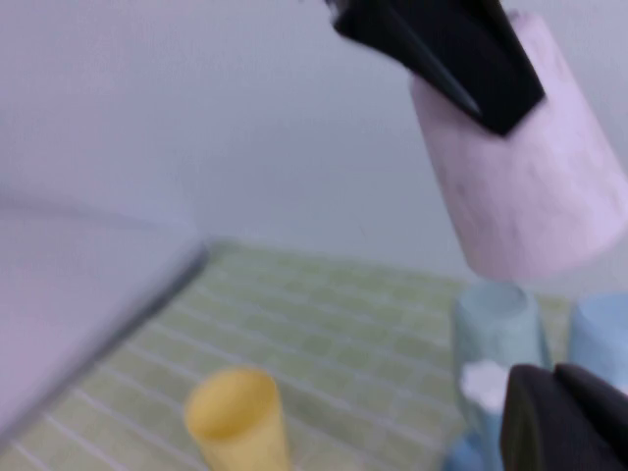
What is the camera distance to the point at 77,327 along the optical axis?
71.8cm

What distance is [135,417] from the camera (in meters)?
0.571

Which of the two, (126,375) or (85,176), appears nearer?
(126,375)

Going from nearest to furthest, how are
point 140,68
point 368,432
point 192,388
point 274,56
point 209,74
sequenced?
point 368,432 < point 192,388 < point 274,56 < point 209,74 < point 140,68

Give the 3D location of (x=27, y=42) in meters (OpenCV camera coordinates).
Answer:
(-0.432, -0.313, 0.911)

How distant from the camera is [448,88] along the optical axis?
187 mm

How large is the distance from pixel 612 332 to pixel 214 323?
1.390 feet

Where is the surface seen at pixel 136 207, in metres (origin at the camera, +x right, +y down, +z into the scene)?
(-0.294, -0.069, 1.001)

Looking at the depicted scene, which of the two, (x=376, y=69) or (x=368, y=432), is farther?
(x=376, y=69)

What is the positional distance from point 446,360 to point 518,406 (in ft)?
1.521

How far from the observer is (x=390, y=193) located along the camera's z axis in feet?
2.333

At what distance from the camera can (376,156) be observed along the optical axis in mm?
691

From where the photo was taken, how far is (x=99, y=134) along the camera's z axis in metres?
0.953

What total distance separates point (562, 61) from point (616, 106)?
37.4cm

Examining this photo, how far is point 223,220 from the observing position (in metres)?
0.887

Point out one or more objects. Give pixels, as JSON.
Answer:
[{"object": "cup", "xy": [520, 187]}]

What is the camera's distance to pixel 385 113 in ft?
2.140

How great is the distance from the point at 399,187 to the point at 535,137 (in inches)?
19.98
